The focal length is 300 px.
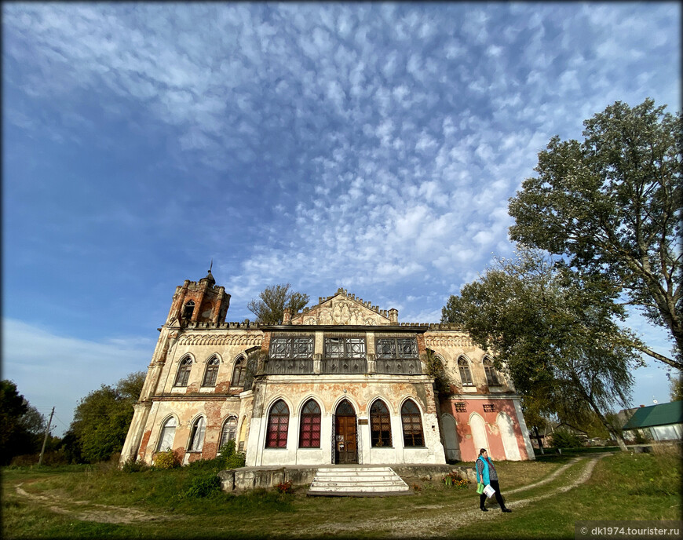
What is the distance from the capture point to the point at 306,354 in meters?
19.9

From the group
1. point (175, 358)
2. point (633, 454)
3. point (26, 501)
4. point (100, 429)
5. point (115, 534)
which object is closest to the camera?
point (115, 534)

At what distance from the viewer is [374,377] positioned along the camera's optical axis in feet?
62.7

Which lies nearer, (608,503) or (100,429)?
(608,503)

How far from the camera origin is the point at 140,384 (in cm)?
3700

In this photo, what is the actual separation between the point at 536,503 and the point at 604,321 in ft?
29.1

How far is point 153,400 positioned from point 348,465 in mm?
16361

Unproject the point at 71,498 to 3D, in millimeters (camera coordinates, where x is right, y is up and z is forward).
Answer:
(-13512, -11394, 15195)

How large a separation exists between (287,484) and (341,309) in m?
11.5

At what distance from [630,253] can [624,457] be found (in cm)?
1272

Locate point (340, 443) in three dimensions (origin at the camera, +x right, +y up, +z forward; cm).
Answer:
(-7, -1013, 1772)

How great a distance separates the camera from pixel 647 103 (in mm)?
13188

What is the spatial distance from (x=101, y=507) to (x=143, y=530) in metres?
6.00

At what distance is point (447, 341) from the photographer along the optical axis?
25.7 m

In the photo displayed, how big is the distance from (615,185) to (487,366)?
1601cm

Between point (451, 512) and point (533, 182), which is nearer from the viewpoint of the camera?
point (451, 512)

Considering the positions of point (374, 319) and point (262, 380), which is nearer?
point (262, 380)

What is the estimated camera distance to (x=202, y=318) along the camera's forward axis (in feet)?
96.6

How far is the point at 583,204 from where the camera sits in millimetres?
14422

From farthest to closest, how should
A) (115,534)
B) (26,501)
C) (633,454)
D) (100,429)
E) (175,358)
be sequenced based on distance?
(100,429) > (175,358) > (633,454) > (26,501) > (115,534)

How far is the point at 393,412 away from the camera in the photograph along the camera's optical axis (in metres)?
18.4

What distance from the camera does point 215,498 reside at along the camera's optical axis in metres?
13.4

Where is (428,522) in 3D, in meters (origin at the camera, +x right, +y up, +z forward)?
(2.75, -8.01, 9.66)
